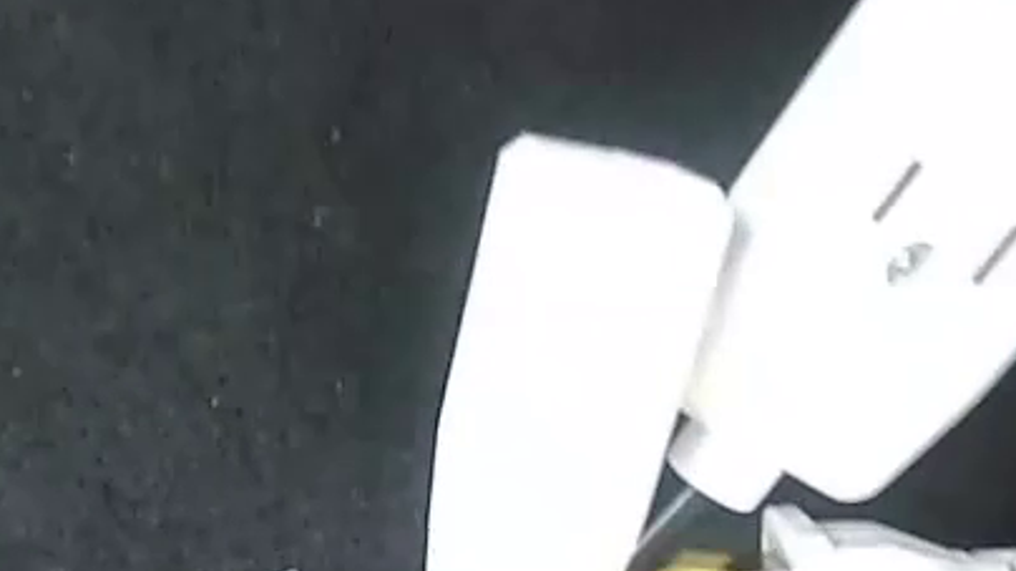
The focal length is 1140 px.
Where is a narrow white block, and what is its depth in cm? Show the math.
Pixel: (572, 398)
Edges: (447, 385), (670, 436)
Apparent size = sqrt((670 - 447)^2 + (436 - 385)^2) = 229 px
Physical size: about 2.3 cm
Distance from the camera = focal length * physical size / apparent size = 1140 * 2.3 / 229 = 11.4 cm
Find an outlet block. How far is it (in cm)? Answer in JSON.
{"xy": [924, 225], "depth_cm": 11.1}
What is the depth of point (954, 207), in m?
0.110
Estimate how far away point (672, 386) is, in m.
0.111
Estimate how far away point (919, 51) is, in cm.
10.6
